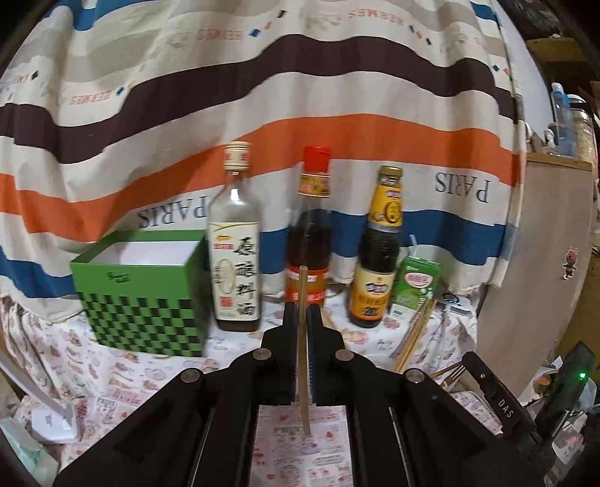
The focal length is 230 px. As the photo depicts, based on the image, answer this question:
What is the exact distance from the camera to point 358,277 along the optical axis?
0.335 m

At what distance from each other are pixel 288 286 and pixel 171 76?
1.065 feet

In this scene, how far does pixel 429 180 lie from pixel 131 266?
0.438 meters

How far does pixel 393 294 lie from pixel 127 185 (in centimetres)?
44.8

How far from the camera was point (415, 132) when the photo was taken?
0.282 m

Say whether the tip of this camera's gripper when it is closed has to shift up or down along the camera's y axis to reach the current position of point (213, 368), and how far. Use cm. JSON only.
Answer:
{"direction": "down", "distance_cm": 14.2}

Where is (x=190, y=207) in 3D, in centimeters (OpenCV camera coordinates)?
(-17.0, -6.7, 33.0)

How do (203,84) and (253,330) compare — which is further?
(253,330)

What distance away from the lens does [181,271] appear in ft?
0.697

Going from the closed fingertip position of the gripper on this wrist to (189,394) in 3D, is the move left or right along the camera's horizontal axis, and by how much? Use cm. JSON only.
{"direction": "left", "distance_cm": 3.3}

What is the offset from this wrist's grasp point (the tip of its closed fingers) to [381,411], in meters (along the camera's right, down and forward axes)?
(0.022, 0.009, -0.083)

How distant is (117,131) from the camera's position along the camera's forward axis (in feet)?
0.607

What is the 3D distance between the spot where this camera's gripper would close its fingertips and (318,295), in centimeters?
18.9

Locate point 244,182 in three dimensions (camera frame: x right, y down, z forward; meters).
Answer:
(-0.066, -0.082, 0.267)

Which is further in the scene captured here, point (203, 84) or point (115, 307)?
point (203, 84)

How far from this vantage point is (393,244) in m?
0.300

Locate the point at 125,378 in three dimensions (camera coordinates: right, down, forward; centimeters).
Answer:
(-30.3, 22.4, 26.9)

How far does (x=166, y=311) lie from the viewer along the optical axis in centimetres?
22.4

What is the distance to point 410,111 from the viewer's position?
10.41 inches

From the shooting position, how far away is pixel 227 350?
28.6cm

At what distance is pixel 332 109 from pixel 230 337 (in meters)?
0.355

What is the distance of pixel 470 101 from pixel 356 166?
0.224 metres

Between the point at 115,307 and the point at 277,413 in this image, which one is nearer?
the point at 115,307

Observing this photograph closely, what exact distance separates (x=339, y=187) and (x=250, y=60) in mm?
241

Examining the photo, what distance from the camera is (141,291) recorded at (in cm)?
20.9

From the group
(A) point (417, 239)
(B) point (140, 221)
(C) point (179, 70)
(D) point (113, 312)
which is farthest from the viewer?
(A) point (417, 239)

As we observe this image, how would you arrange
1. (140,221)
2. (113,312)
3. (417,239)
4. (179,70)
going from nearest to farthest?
(179,70) → (113,312) → (140,221) → (417,239)
